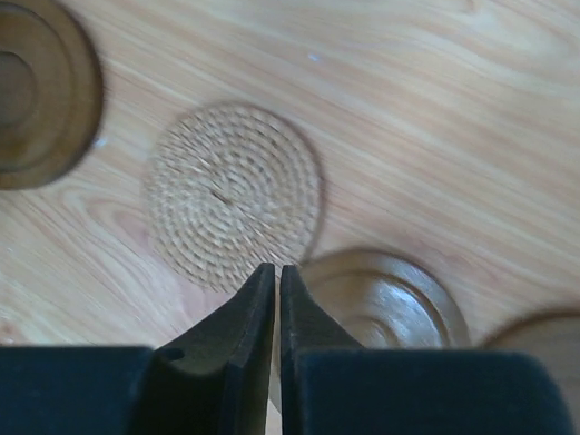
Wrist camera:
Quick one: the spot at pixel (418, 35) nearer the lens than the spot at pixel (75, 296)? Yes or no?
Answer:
yes
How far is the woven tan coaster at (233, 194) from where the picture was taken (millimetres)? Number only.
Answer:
229
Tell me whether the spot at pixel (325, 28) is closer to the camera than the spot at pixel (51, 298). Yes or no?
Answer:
yes
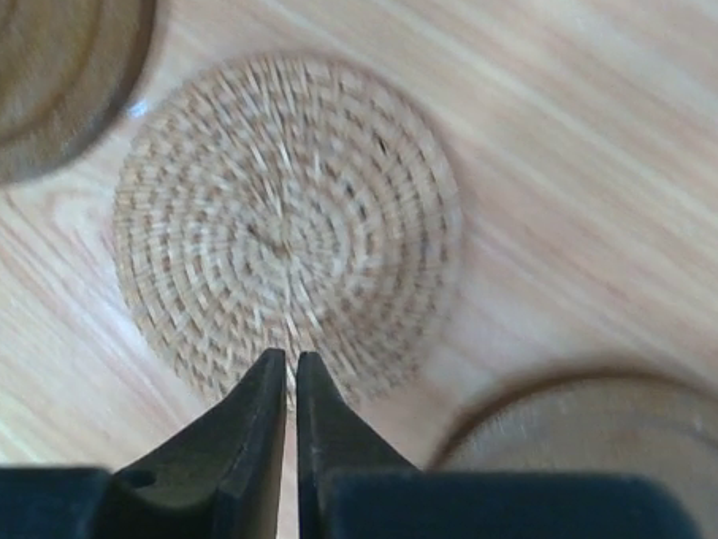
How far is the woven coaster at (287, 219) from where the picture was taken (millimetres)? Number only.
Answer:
165
